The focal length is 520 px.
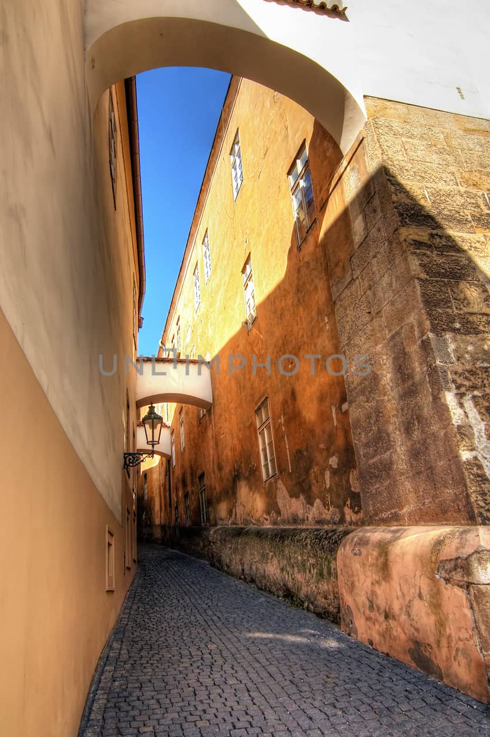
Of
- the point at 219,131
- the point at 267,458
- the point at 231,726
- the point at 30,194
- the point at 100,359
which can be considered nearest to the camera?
the point at 30,194

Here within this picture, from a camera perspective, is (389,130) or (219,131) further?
(219,131)

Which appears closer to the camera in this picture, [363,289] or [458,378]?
[458,378]

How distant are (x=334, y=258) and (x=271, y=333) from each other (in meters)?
3.13

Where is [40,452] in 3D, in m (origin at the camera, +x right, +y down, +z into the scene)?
(-0.84, 0.35, 2.10)

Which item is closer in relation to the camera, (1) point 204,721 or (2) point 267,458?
(1) point 204,721

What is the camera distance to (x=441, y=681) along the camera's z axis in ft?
11.4

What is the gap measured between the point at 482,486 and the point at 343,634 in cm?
206

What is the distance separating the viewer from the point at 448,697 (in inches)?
128

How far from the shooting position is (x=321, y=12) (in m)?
6.05

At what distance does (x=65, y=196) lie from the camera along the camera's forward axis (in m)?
3.08

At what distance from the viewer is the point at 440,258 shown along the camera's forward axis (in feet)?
15.3

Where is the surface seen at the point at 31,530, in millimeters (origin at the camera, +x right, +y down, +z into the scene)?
(-809, 615, 1939)

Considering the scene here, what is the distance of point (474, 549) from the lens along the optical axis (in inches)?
130

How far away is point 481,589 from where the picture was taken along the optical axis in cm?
320

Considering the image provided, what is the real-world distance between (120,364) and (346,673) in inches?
217

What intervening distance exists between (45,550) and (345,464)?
4.39m

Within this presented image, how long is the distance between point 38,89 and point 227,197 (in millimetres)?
10467

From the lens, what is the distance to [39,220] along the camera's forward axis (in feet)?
7.60

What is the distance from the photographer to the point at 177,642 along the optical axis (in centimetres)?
514

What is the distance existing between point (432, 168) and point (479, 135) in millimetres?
1116

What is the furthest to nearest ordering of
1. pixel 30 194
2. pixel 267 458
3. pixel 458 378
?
pixel 267 458 → pixel 458 378 → pixel 30 194

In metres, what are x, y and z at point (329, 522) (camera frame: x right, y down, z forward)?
(1.04, 1.91, 6.45)
